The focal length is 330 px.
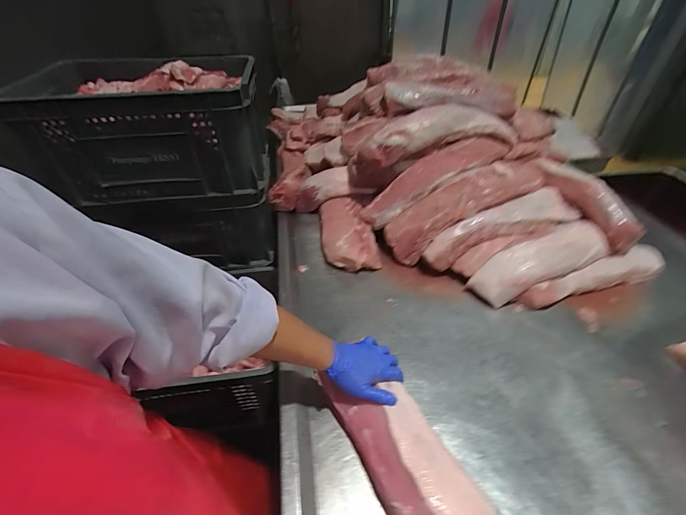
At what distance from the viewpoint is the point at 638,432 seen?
1.872 feet

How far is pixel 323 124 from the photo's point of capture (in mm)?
1256

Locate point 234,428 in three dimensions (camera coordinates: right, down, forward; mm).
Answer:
(-282, 445, 867)

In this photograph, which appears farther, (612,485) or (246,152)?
(246,152)

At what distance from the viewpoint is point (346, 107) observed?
1206 mm

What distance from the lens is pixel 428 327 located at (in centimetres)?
74.4

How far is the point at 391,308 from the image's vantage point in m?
0.778

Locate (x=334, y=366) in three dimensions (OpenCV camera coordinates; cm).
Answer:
(-1.3, 17.5, 53.4)

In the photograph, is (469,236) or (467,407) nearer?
(467,407)

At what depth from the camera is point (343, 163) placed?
1.040m

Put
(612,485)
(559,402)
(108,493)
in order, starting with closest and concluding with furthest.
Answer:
(108,493), (612,485), (559,402)

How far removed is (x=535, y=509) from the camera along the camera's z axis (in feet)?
1.607

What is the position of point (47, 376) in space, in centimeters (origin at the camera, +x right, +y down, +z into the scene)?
(-17.5, 7.1, 19.7)

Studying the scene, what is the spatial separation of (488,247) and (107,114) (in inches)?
35.21

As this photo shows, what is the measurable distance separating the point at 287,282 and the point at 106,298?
1.975 feet

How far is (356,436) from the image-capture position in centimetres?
53.5

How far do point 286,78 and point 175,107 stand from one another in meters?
1.493

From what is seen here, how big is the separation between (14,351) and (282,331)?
0.316 metres

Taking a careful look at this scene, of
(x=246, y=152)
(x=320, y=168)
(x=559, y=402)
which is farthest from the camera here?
(x=320, y=168)

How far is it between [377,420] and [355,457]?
7.2 cm

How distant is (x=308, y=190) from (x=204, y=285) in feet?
2.214

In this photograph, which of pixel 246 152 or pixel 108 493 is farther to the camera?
pixel 246 152

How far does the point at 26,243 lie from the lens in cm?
20.5
